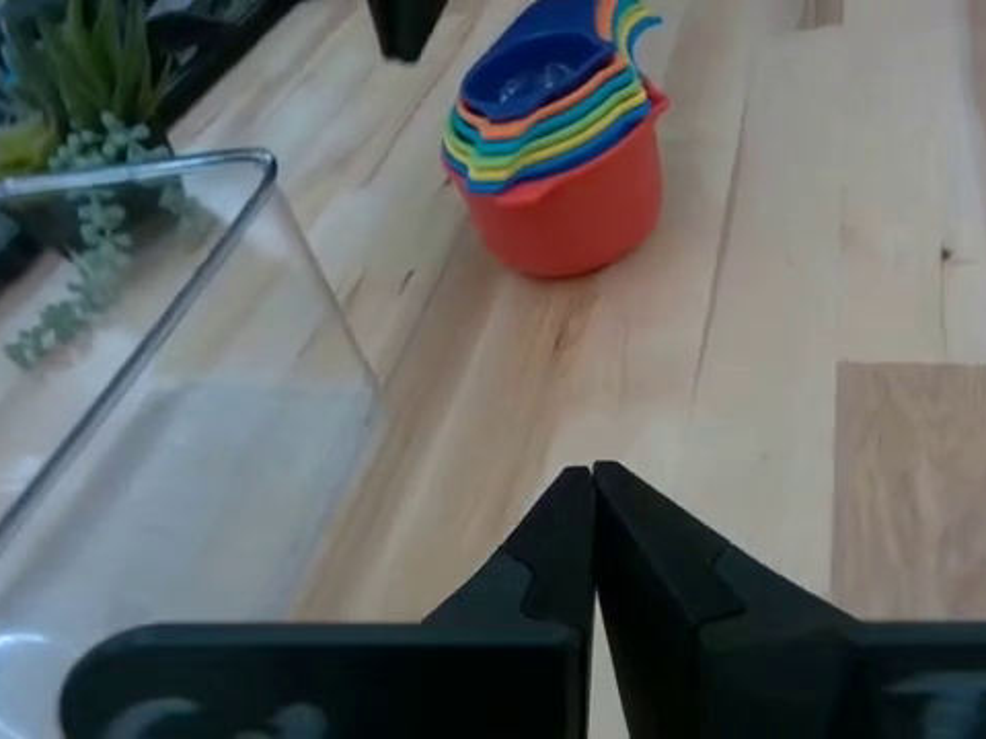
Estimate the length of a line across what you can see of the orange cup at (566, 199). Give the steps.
Physical size ≈ 7.3 cm
Edge pixels: (483, 238), (658, 158)
Size in the image = √((658 − 483)² + (238 − 158)²) = 192 px
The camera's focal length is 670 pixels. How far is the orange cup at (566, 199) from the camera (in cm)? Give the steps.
Depth = focal length × physical size / size in the image = 670 × 7.3 / 192 = 25.5 cm
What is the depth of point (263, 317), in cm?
31.7
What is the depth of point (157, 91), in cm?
37.4
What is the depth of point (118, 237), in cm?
36.4
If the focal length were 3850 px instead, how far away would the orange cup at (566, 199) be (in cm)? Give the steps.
Depth = focal length × physical size / size in the image = 3850 × 7.3 / 192 = 146.4 cm
